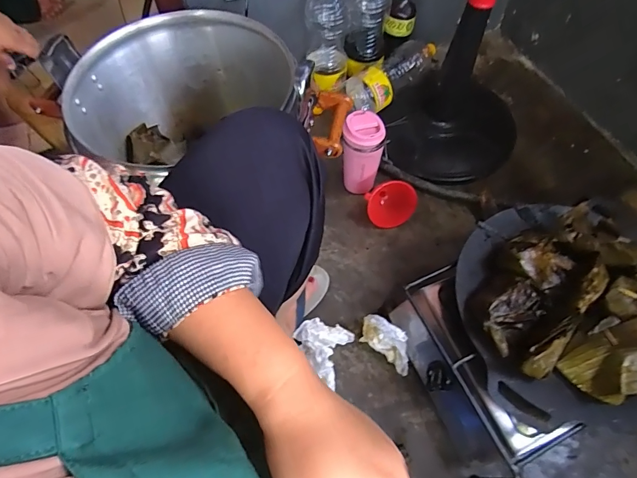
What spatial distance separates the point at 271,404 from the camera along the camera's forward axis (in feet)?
0.805

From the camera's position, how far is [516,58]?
1.144m

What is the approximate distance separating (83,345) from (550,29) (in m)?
1.296

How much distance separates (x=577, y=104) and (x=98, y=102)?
1.165 metres

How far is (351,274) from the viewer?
31.64 inches

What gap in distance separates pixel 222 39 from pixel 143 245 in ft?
1.965

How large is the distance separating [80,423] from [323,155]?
49.2 cm

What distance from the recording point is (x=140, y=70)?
73.5cm

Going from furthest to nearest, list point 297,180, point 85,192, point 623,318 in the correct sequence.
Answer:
1. point 623,318
2. point 297,180
3. point 85,192

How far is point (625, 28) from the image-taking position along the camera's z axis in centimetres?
90.5

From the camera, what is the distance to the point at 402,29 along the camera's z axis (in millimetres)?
960

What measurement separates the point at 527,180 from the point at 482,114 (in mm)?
192

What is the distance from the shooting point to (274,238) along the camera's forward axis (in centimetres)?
41.6

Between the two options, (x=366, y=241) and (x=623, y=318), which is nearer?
(x=623, y=318)

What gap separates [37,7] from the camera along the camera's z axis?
46.82 inches

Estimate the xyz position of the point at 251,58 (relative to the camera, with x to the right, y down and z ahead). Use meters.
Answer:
(-0.135, -0.366, 0.776)

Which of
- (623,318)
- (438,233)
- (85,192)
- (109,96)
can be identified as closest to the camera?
(85,192)

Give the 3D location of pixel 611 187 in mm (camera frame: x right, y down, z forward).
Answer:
(692, -121, 906)

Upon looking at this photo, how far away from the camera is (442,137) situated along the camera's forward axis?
0.955m

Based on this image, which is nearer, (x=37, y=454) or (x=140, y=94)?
(x=37, y=454)

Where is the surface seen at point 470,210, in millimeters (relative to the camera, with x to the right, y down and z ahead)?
(343, -65, 867)

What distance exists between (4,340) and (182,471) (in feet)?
0.327

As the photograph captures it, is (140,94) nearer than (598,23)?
Yes
